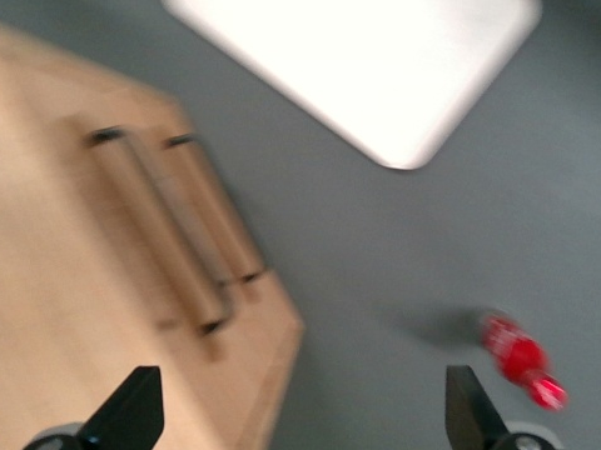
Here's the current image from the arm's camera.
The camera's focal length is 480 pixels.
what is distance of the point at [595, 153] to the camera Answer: 56.3 cm
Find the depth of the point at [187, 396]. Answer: 31.3 cm
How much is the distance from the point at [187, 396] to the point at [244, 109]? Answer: 39.0 cm
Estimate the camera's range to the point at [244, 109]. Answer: 60.8 cm
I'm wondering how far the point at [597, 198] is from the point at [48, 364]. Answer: 59.8 cm
